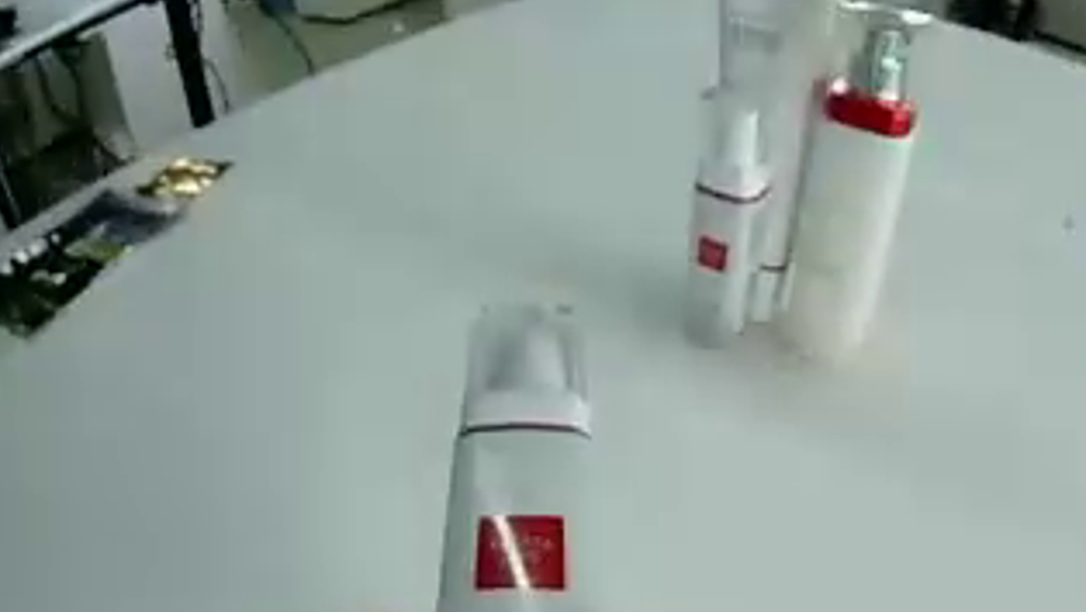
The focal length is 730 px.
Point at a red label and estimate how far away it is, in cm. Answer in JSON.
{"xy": [517, 544], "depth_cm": 11.5}
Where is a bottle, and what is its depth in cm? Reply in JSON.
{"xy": [862, 136], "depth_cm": 25.7}
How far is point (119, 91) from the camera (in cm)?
175.9
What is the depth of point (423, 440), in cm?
30.3
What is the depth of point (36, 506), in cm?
27.3
